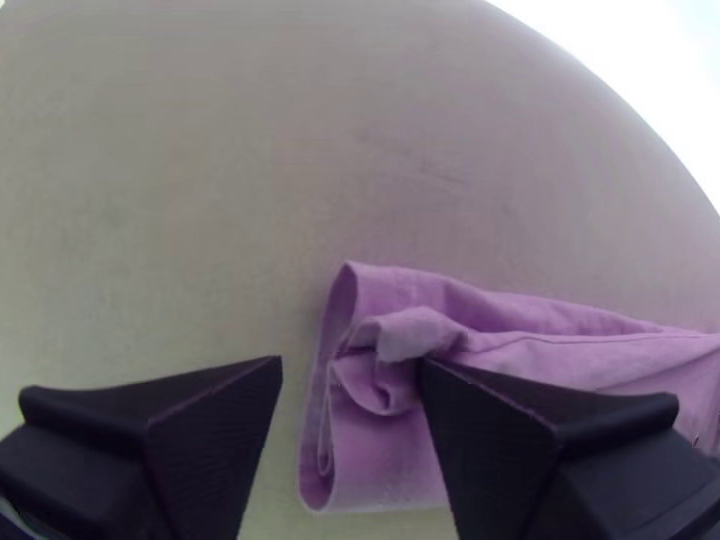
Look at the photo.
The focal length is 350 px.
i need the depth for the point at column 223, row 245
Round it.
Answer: 12 cm.
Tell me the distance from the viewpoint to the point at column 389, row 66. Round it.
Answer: 14 cm.
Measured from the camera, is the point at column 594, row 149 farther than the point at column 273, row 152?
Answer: Yes.
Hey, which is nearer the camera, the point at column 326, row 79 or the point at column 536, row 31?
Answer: The point at column 326, row 79.
